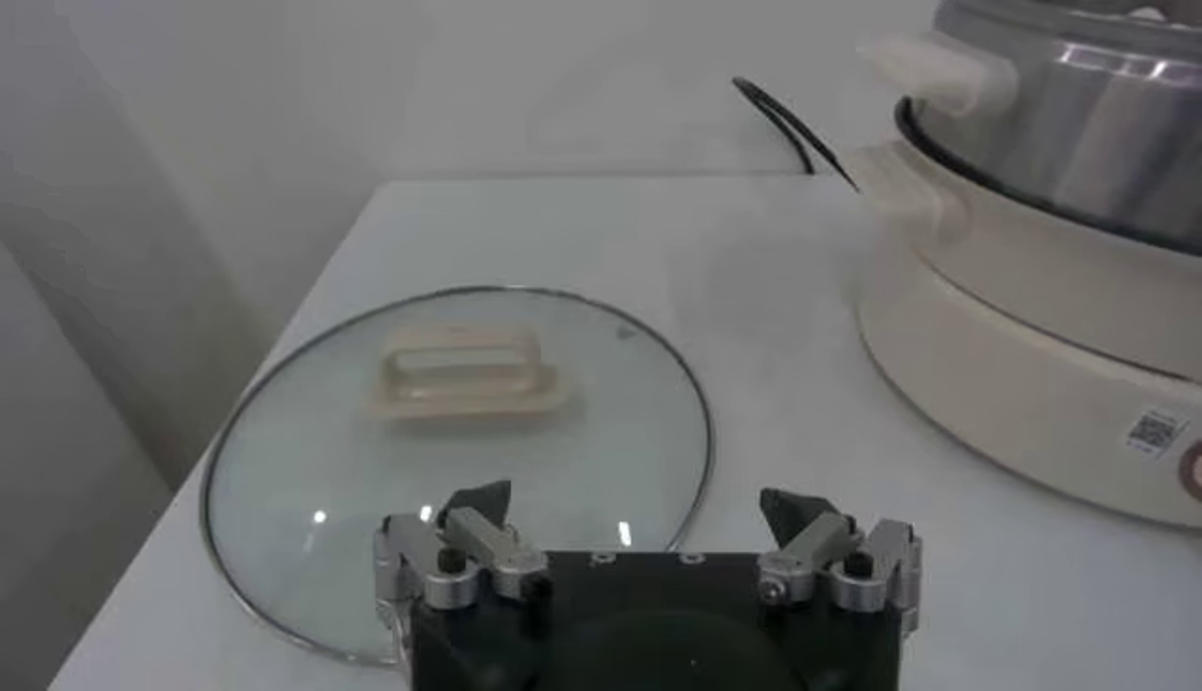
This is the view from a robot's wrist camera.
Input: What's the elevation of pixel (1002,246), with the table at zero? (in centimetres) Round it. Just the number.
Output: 12
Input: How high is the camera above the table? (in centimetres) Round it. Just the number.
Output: 27
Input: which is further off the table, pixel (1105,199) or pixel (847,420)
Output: pixel (1105,199)
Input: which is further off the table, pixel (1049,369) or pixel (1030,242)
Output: pixel (1030,242)
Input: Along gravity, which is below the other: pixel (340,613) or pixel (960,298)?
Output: pixel (340,613)
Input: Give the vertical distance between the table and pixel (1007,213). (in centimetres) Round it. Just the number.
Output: 14
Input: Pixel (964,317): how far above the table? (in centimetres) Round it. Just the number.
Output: 8
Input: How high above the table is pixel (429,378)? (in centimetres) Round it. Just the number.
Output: 4
